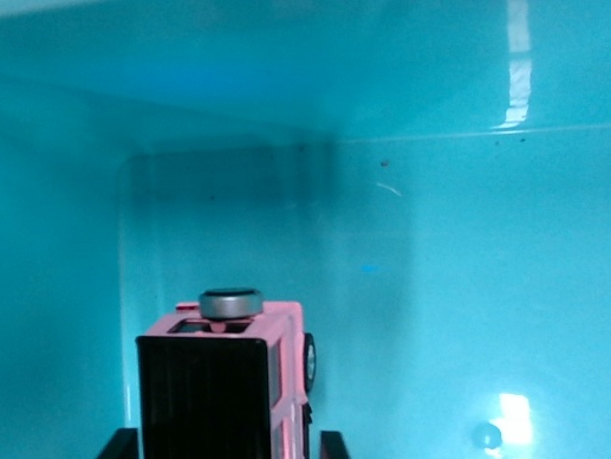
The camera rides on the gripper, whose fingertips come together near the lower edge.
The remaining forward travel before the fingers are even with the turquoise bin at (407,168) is 0.017 m.
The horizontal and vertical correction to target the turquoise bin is 0.065 m to the right and 0.102 m up.
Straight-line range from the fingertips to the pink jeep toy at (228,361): 0.053 m.
